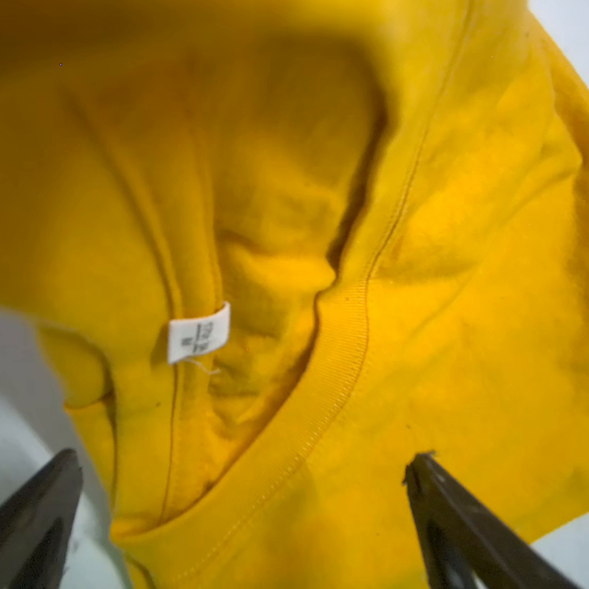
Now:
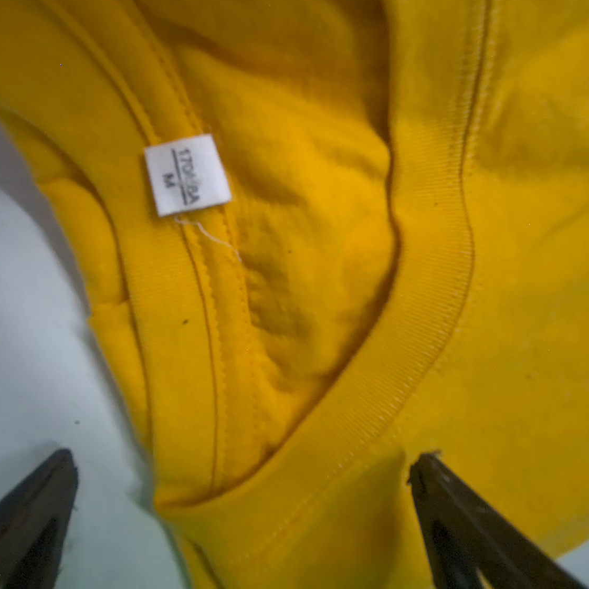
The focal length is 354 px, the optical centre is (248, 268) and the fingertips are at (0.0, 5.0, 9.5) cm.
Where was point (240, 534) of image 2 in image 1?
[181, 555]
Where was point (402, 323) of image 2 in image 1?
[314, 387]
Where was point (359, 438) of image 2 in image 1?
[278, 474]
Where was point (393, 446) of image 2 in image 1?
[304, 482]
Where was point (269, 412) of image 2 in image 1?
[211, 456]
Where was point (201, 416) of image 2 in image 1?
[158, 464]
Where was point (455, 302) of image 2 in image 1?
[353, 372]
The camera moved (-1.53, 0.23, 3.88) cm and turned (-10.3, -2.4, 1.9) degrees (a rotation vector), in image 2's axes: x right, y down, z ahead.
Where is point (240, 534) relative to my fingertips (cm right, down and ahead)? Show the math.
Same point in image 1: (181, 555)
Lens distortion: small
With the camera's turn undone = (181, 555) rotated by (10.3, 2.4, -1.9) degrees = (210, 462)
Shift in y = 462 - 534 = -72 px
Pixels from centre = 462 - 268 = 194 px
Depth = (focal length * move down - pixels from centre * move ahead) / shift = (354 * 0.23 - 194 * 3.88) / (-72) = (81.42 - 752.72) / (-72) = -671.3 / (-72) = 9.3 cm
Right of the camera ~ -0.2 cm
Down from the camera ~ 6.6 cm
From the fingertips = (right, down, depth) - fingertips = (-0.2, 6.6, 9.3) - (0.0, 5.0, 9.5) = (-0.2, 1.6, -0.2) cm
Between the fingers? maybe
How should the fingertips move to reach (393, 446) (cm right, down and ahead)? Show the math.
Same point in image 1: (304, 482)
Lens distortion: small
With the camera's turn undone = (304, 482) rotated by (10.3, 2.4, -1.9) degrees = (319, 402)
Shift in x = 319 - 393 = -74 px
Pixels from centre = 319 - 248 = 71 px
Depth = (focal length * move right - pixels from centre * move ahead) / shift = (354 * (-1.53) - 71 * 3.88) / (-74) = (-541.62 - 275.48) / (-74) = -817.1 / (-74) = 11.0 cm
Right of the camera ~ 4.5 cm
Down from the camera ~ 5.2 cm
From the fingertips = (right, down, depth) - fingertips = (4.5, 5.2, 11.0) - (0.0, 5.0, 9.5) = (4.5, 0.2, 1.5) cm
Between the fingers? maybe
